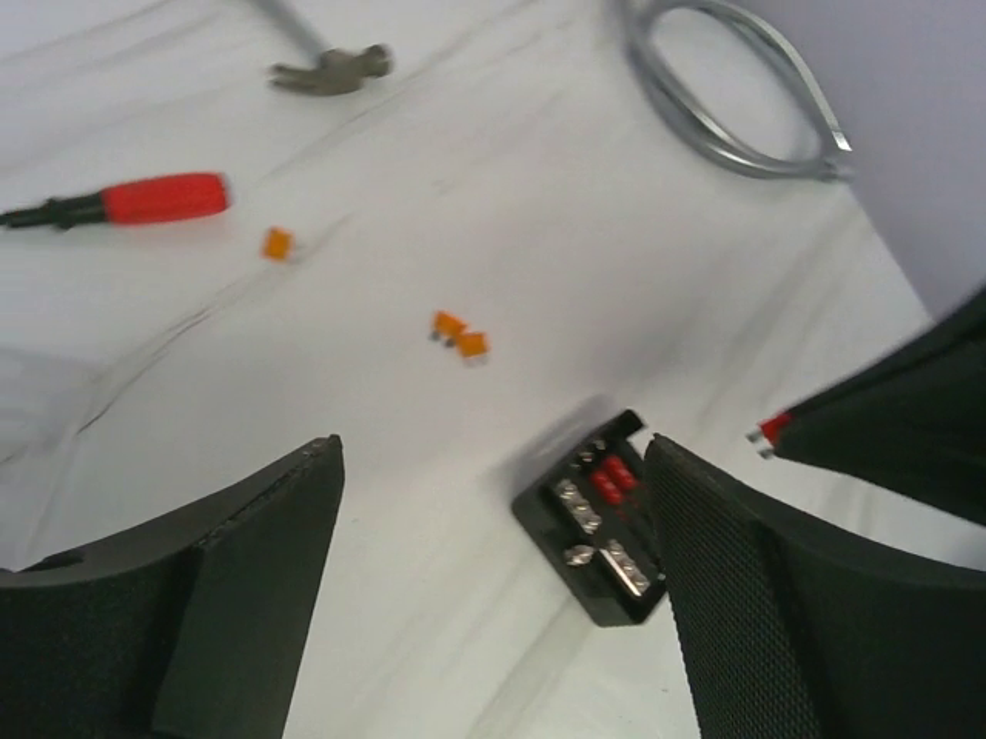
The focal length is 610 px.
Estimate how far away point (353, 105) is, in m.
0.400
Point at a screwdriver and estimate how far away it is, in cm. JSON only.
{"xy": [165, 199], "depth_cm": 30.0}
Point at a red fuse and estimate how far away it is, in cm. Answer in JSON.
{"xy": [613, 465], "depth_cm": 33.0}
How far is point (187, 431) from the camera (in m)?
0.278
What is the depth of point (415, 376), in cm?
33.8
